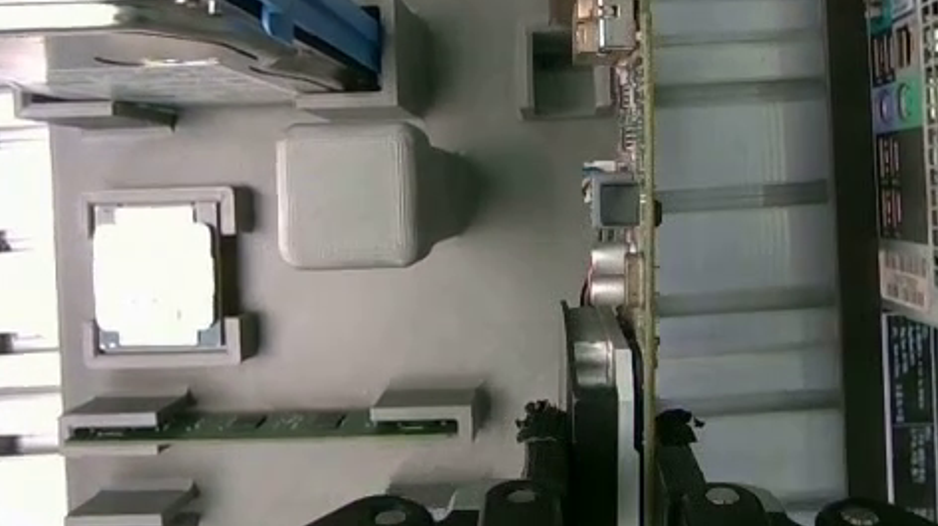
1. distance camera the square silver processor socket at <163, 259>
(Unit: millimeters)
279
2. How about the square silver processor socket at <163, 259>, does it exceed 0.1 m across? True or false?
False.
